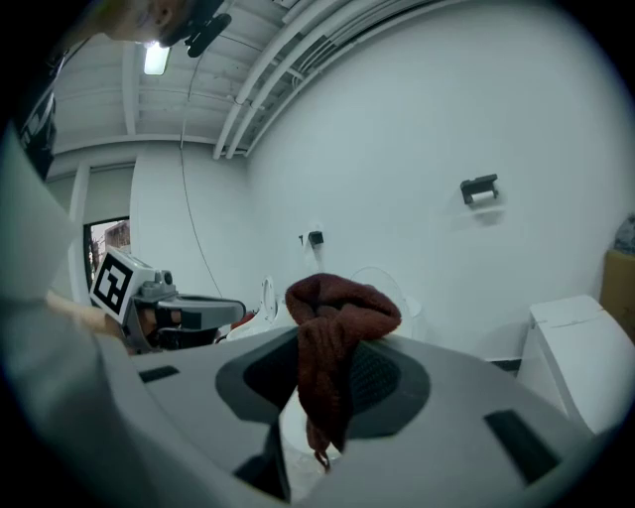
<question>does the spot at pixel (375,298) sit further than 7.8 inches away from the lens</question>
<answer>No.</answer>
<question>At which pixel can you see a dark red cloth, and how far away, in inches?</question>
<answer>(343,304), 3.9 inches</answer>
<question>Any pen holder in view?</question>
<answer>No.</answer>
